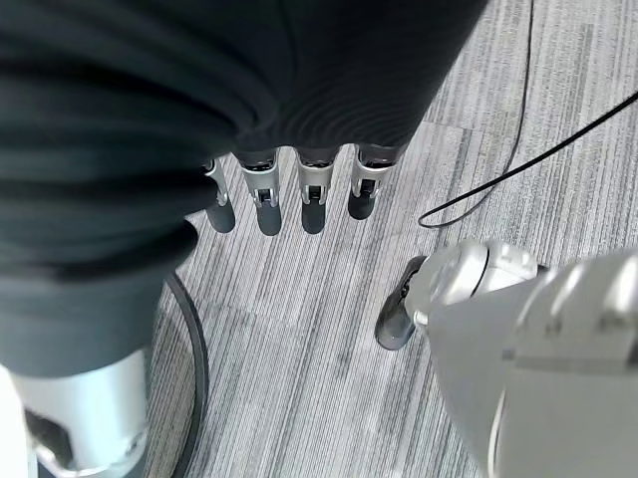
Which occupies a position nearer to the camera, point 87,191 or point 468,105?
point 87,191

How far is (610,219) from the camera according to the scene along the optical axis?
572mm

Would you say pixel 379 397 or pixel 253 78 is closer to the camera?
pixel 253 78

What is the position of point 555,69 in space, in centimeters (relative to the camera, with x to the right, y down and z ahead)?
(49.1, -36.1, 60.8)

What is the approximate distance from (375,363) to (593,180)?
1.743 ft

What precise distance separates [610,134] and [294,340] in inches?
28.15

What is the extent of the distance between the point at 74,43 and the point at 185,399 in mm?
657

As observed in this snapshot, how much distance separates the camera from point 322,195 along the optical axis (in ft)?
0.579

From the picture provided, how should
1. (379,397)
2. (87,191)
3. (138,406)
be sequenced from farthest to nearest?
(379,397) → (138,406) → (87,191)

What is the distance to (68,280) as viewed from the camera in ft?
0.191

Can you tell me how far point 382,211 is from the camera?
0.607m

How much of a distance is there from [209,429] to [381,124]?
25.16 inches

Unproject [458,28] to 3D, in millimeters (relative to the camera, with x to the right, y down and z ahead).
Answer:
(36, -53, 73)

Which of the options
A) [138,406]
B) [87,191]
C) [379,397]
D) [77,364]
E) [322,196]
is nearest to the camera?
[87,191]

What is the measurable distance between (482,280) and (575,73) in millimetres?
620

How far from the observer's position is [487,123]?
0.610 metres

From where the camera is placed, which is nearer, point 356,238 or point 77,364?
point 77,364

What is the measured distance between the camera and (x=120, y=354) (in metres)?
0.077

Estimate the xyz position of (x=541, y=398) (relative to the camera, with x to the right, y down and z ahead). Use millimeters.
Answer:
(92, 56, 122)

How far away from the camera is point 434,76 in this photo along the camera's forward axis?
0.308 ft

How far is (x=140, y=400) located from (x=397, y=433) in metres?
0.583

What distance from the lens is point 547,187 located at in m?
0.589

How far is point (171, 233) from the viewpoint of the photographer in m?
0.068
